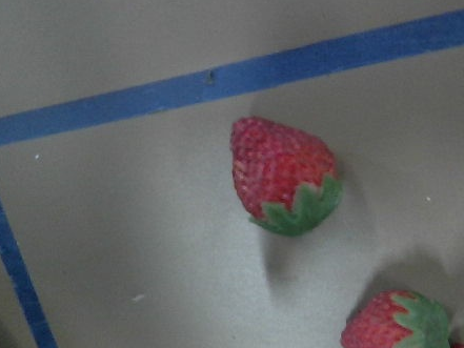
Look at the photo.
<question>Can I get the width of the strawberry at (286, 185)? I need it in metres. Just the number.</question>
<answer>0.031</answer>
<question>Give me the range from the camera to the strawberry at (286, 185). I need it in metres. Just the number.</question>
<answer>0.145</answer>
